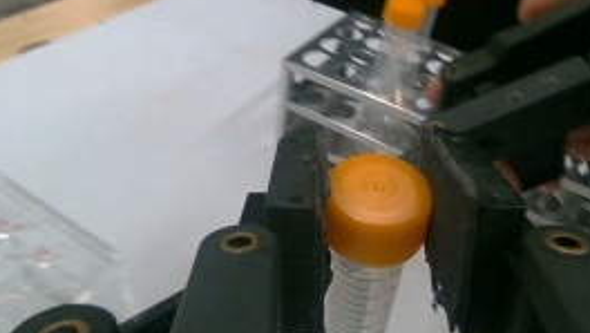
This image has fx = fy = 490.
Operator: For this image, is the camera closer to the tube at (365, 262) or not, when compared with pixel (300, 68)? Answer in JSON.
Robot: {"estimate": true}
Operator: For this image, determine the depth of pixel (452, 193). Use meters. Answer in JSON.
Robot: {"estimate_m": 0.083}
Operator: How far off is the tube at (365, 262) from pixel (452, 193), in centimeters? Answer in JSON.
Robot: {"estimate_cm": 2.0}
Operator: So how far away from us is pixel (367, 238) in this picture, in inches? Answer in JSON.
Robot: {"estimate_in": 3.4}
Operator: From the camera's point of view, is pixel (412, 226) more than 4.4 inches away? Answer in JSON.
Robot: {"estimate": false}
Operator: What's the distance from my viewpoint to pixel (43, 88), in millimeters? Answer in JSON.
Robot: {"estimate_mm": 387}
